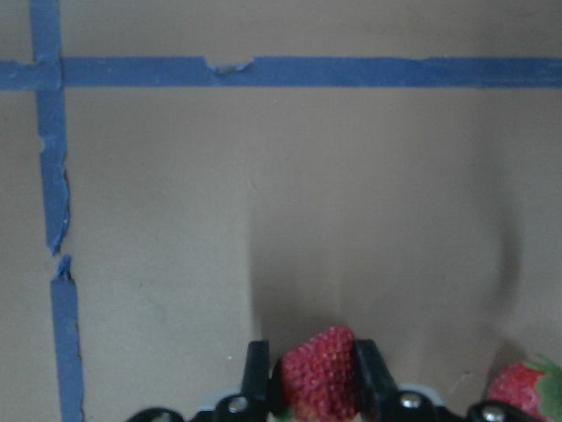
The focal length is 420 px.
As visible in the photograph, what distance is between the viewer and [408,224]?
5.96 inches

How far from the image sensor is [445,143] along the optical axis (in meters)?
0.15

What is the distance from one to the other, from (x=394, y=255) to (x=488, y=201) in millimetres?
38

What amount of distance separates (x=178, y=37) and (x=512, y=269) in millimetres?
143

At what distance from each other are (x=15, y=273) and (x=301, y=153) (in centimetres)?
11.4

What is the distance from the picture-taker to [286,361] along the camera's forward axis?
14.1cm

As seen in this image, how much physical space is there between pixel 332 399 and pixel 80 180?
113 millimetres

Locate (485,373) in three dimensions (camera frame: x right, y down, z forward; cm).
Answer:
(7.7, 6.1, 15.9)

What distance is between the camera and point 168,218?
0.497 ft

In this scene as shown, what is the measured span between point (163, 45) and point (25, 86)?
0.05 metres

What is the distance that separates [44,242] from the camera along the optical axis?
153 millimetres

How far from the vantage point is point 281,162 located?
148mm

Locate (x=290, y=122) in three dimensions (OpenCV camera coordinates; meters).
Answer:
(0.003, -0.031, 0.146)

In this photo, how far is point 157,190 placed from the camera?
0.15 meters

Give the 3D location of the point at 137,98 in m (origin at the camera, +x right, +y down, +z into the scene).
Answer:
(-0.049, -0.039, 0.146)

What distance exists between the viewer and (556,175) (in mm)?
148

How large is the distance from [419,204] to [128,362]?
12.3 cm

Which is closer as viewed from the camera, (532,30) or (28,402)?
(532,30)

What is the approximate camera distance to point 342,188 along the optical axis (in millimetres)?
150
